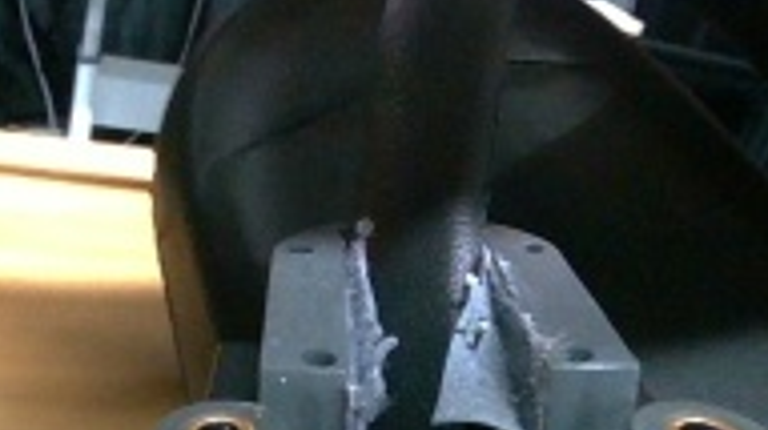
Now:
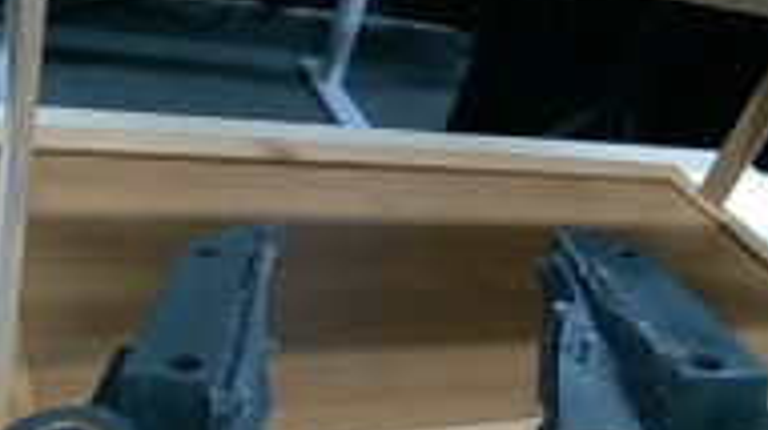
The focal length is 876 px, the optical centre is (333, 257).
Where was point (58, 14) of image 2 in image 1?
hidden
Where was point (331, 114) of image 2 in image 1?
hidden
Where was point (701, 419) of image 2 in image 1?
on the gripper
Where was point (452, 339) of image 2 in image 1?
out of view
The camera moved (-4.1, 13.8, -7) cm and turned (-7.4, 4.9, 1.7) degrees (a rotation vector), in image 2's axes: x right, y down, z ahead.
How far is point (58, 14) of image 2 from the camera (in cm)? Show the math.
Match in image 1: hidden, so can't triangulate
Depth ≈ 211.4 cm
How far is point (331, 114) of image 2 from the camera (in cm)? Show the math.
Match in image 1: hidden, so can't triangulate
Depth ≈ 205.8 cm
